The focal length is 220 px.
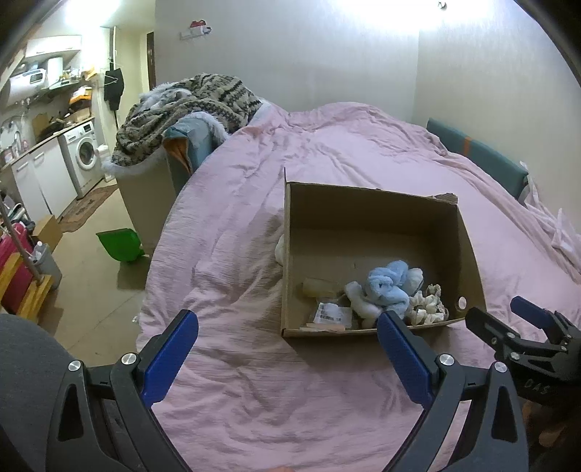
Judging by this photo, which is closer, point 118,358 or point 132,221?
point 118,358

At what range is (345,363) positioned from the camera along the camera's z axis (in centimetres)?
24.8

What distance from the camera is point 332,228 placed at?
0.367 metres

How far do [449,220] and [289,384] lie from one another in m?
0.350

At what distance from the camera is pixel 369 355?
10.07 inches

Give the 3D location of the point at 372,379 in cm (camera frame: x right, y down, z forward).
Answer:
(10.6, 16.6, 23.1)

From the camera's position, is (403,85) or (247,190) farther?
(403,85)

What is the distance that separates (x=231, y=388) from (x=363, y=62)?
77.88 inches

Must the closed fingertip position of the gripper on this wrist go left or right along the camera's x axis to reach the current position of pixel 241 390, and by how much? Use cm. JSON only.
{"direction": "left", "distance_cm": 5.5}

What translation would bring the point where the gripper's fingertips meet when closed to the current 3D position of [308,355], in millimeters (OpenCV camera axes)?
(26, 100, 124)

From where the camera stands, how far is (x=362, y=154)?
909mm

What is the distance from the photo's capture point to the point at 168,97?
2.284 feet

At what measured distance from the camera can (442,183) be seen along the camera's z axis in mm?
729

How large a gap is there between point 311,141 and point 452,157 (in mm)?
807

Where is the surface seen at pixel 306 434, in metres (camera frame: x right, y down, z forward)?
(0.021, 0.206, 0.180)

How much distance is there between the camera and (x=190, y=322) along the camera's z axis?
9.8 cm

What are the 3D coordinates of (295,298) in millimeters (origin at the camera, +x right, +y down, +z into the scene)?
(11, 73, 313)

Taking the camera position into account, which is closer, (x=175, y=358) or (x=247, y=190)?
(x=175, y=358)

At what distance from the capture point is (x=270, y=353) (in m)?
0.252

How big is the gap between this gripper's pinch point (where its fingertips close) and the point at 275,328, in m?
0.173

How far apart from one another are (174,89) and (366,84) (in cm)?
140.4

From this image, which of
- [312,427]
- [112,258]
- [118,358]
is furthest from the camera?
[112,258]

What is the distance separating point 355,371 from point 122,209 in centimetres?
195.5

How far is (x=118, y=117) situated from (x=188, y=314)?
343.8 centimetres

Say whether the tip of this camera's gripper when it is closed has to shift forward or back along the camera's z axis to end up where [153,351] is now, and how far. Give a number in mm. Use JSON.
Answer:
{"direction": "back", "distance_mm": 62}

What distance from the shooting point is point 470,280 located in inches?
9.81

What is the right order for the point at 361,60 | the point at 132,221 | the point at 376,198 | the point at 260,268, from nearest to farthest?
the point at 376,198, the point at 260,268, the point at 132,221, the point at 361,60
